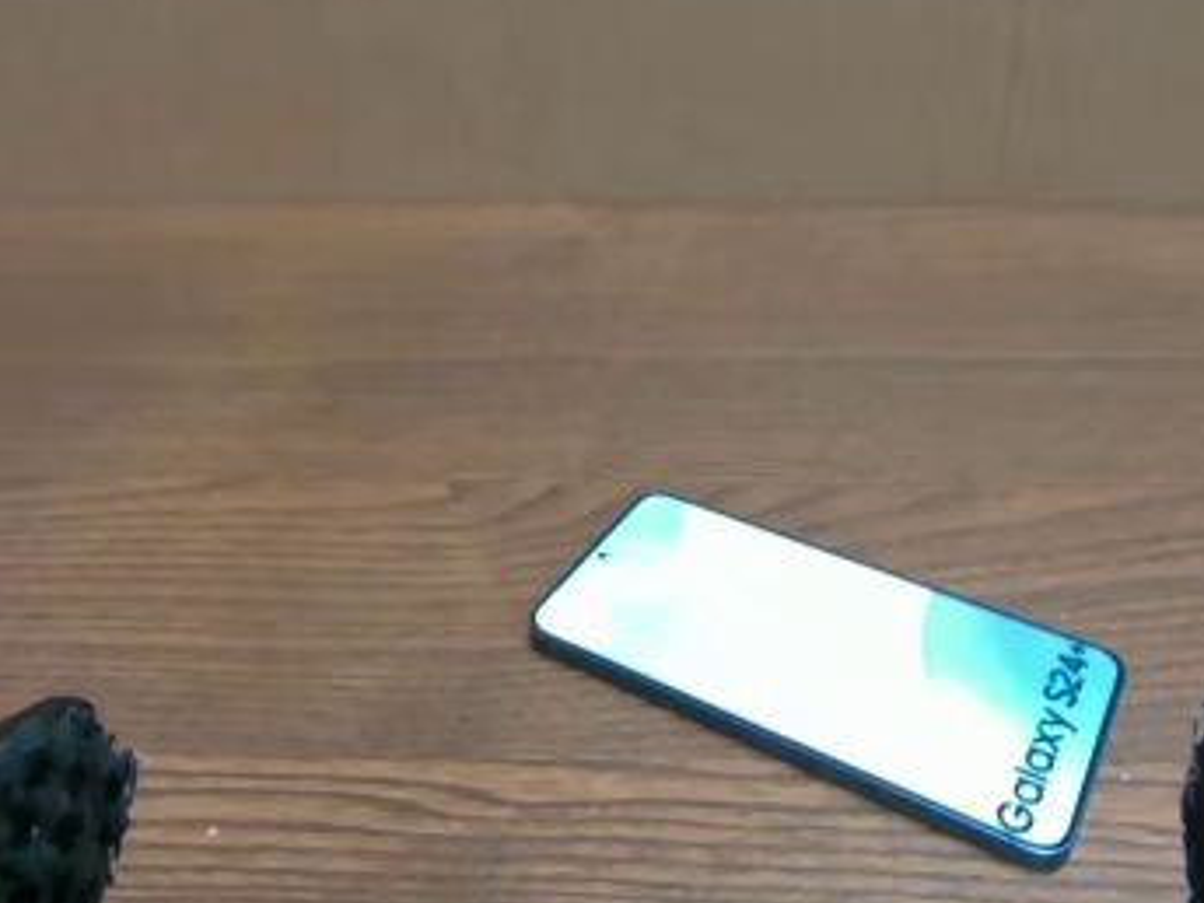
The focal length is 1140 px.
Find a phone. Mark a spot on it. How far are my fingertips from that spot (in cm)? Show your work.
Where the fingertips would meet: pixel (660, 761), depth ≈ 9.5 cm
Phone: pixel (915, 691), depth ≈ 30.7 cm
Ahead = object depth - fingertip depth = 30.7 - 9.5 = 21.2 cm
Right of the fingertips ≈ 6.7 cm
Down from the fingertips ≈ 5.6 cm
Distance = sqrt(ahead^2 + right^2 + down^2) = sqrt(21.2^2 + 6.7^2 + 5.6^2) = 22.9 cm
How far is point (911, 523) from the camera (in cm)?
38.3
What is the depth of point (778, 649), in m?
0.320
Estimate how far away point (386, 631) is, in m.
0.339
